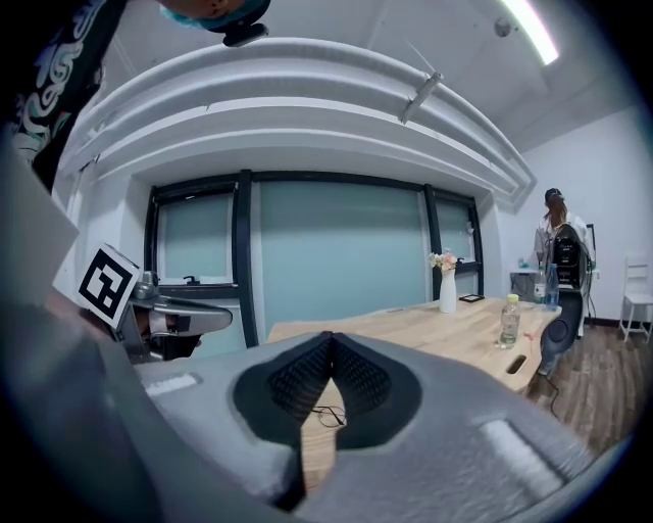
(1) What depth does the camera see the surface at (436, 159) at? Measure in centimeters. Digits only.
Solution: 113.5
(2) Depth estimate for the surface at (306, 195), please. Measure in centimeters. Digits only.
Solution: 123.1
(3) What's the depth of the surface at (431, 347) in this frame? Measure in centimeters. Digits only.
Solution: 44.5
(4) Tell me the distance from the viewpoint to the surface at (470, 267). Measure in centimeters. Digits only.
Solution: 157.5
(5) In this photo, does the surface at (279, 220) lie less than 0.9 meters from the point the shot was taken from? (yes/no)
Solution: no
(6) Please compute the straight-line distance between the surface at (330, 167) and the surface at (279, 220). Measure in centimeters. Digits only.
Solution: 59.4
